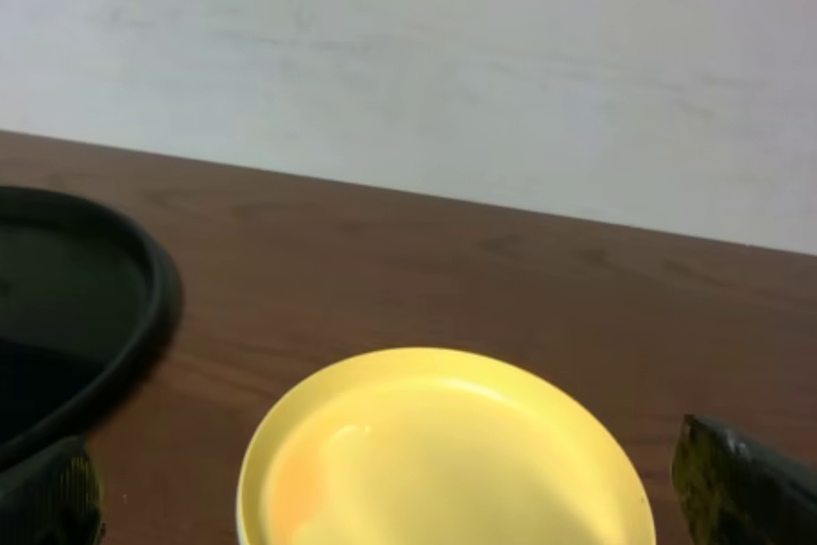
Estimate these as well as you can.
How far away along the pointing direction is the yellow plate near [434, 475] from the gripper fingertips? Round it. Reply in plain English. -> Looks like 15 cm.
what's the side-to-side gap from the fingers to the yellow plate near [434, 475]
Round it. Reply in plain English. -> It's 3 cm to the right.
Up or down in the image to point at the yellow plate near [434, 475]? Reply in plain English. -> Head down to aim at the yellow plate near [434, 475].
